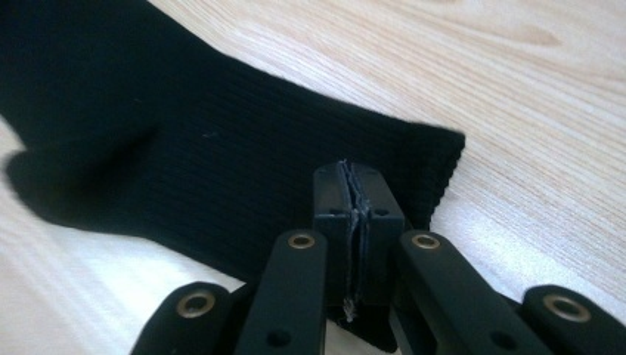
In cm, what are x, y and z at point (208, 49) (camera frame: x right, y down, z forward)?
(-4.6, -5.7, 14.3)

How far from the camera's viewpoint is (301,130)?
11.5cm

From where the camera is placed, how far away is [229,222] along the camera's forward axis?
98mm

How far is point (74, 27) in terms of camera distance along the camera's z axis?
0.501ft

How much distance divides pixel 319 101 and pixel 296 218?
0.048m

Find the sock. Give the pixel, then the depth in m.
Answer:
[220,148], 0.113 m

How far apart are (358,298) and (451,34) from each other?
0.431 ft

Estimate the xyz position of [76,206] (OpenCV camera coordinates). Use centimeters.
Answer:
(-7.7, 0.9, 10.4)

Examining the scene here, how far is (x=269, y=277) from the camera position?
6.0 centimetres

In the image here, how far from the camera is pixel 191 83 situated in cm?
13.1

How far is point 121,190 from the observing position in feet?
0.345

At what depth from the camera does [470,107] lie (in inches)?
5.35

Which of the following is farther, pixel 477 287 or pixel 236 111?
pixel 236 111

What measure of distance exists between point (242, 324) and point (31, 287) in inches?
4.09

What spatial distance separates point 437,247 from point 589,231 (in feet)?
0.284

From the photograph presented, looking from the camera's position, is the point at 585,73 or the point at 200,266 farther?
the point at 585,73

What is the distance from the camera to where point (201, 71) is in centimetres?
13.4

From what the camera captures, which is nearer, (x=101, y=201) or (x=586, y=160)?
(x=101, y=201)
